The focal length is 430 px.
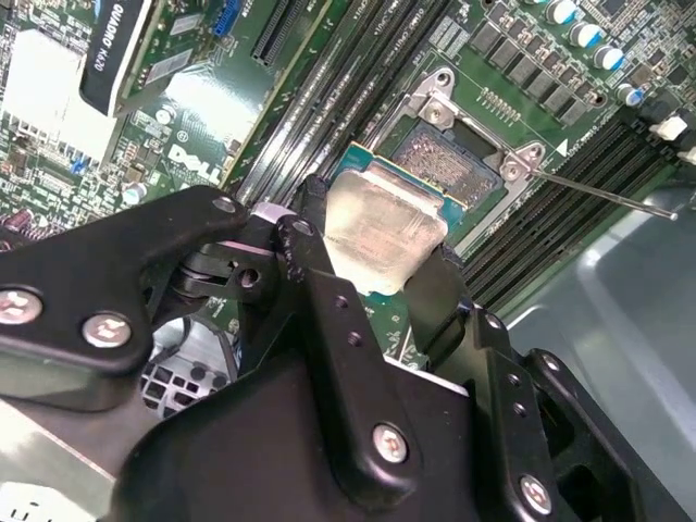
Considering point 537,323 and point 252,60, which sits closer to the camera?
point 252,60

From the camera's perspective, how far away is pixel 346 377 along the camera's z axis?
69 mm

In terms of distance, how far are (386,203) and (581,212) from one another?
126 millimetres

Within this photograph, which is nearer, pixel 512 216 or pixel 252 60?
pixel 252 60

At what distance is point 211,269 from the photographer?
0.330 ft

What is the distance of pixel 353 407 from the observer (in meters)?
0.064

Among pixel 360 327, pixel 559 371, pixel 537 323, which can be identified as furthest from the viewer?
pixel 537 323

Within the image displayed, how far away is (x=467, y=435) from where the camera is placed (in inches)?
3.20

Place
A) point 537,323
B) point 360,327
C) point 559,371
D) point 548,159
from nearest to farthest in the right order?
point 360,327
point 559,371
point 548,159
point 537,323

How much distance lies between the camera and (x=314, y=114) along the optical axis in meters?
0.190

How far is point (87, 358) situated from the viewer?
5.5 cm

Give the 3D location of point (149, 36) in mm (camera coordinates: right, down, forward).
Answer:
(-52, -59, 113)

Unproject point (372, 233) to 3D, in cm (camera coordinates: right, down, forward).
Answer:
(0.9, -0.9, 14.7)

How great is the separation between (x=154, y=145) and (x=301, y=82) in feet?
0.255

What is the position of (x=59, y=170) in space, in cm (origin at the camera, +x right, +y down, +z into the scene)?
(-14.1, -4.4, 21.1)

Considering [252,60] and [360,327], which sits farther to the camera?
[252,60]

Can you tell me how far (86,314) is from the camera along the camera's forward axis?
0.060 meters

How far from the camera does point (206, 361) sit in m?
0.305

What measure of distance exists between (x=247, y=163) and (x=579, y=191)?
0.517 ft

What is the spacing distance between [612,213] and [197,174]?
0.207m

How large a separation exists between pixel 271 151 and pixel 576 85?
0.136 meters

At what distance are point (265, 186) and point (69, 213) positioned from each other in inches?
4.26

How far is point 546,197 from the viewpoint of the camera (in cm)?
20.7
